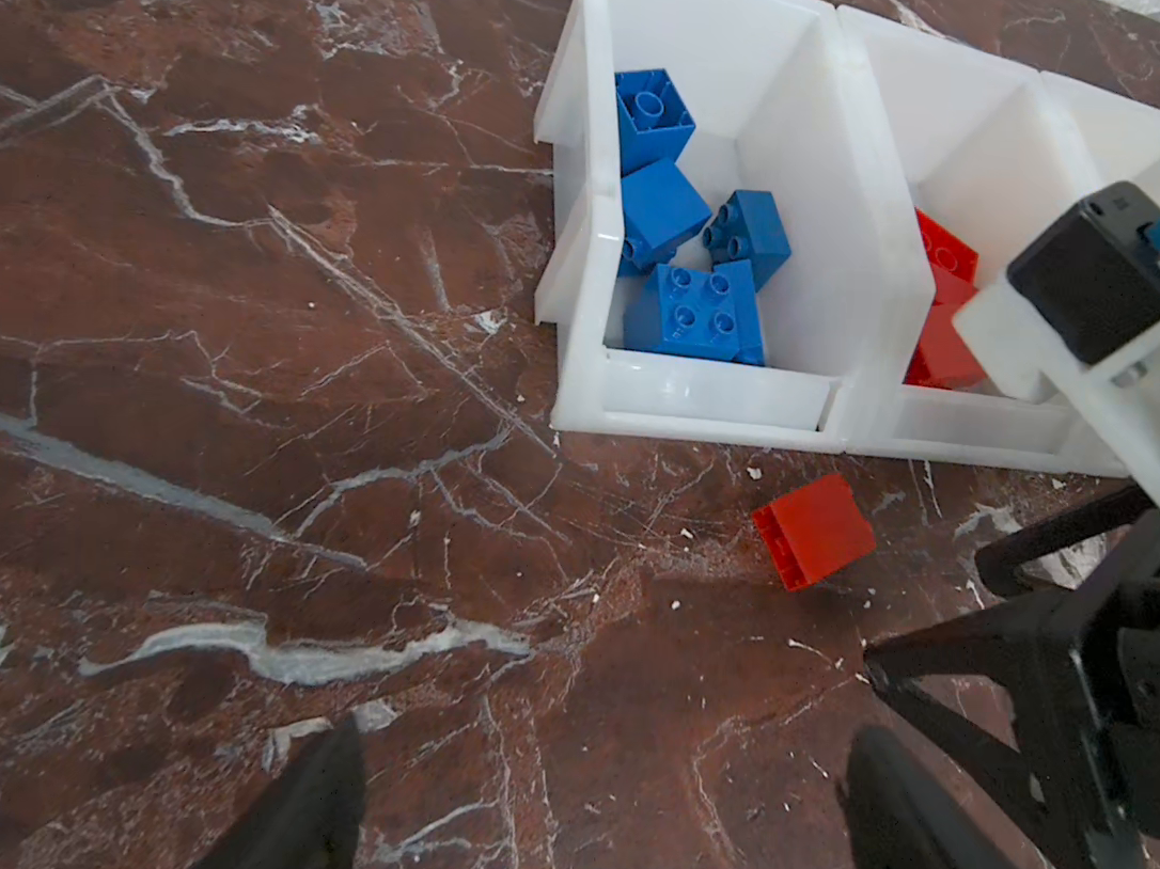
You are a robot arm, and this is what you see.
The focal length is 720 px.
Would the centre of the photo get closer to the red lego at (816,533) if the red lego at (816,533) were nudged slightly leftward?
yes
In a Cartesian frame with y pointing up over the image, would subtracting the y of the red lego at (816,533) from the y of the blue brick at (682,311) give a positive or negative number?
positive
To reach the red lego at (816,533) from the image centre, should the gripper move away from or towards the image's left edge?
away from
